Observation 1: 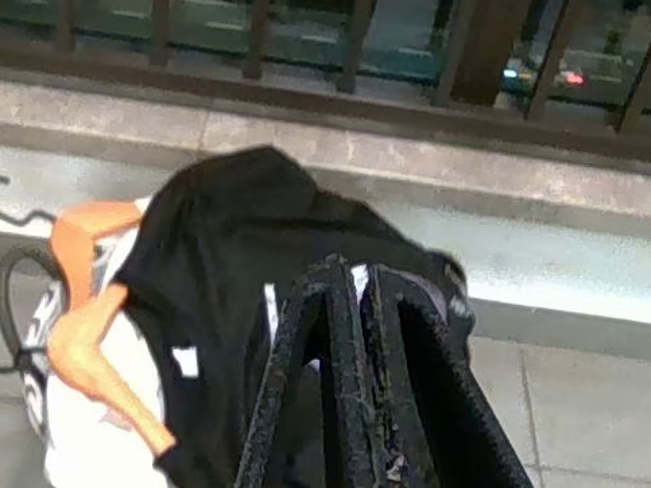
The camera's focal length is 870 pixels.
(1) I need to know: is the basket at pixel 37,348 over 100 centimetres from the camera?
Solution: no
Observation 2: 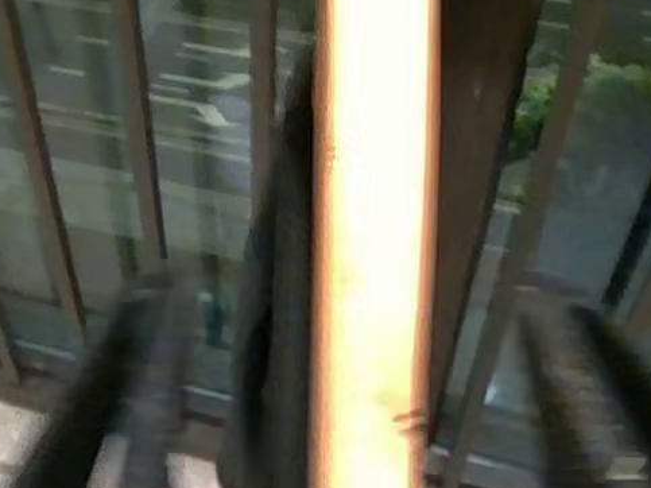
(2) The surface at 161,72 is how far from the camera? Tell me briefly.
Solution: Estimated at 83.2 centimetres.
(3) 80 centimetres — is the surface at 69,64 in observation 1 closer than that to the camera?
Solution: no
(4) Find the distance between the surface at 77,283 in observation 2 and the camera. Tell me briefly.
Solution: Depth: 109.7 centimetres.
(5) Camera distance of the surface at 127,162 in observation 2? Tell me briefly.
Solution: Depth: 92.8 centimetres.
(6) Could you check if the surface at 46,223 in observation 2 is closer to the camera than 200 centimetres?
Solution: yes
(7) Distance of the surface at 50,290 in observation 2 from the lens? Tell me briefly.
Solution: About 113.6 centimetres.
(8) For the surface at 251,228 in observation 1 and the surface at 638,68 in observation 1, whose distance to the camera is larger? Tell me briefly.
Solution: The surface at 638,68 in observation 1, I'd say.
